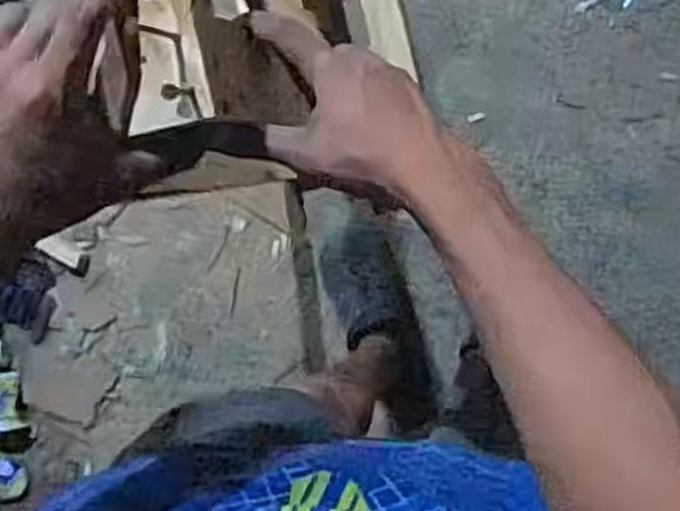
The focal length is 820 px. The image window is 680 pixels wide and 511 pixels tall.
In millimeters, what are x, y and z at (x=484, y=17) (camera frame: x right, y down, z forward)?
(247, -413, 1378)

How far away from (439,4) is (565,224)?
438 mm

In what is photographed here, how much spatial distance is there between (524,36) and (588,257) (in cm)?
39.8

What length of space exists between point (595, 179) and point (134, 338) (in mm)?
837

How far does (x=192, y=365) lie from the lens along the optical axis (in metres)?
1.534

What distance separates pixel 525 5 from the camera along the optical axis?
136.1 centimetres

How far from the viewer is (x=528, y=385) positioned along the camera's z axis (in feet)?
1.295

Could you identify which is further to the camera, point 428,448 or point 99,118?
point 428,448

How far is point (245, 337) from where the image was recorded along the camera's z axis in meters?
1.507

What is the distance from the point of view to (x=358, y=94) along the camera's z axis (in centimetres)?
47.5

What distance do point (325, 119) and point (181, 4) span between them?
98 millimetres

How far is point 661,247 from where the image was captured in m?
1.317

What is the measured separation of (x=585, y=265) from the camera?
1.363 metres

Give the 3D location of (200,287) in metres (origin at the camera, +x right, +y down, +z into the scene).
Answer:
(-0.228, 0.048, 1.521)

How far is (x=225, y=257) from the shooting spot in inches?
59.30

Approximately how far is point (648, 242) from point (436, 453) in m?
0.833

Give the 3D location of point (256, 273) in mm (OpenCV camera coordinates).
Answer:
(-134, 25, 1495)

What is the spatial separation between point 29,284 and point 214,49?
3.953ft

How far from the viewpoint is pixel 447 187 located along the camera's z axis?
437 millimetres
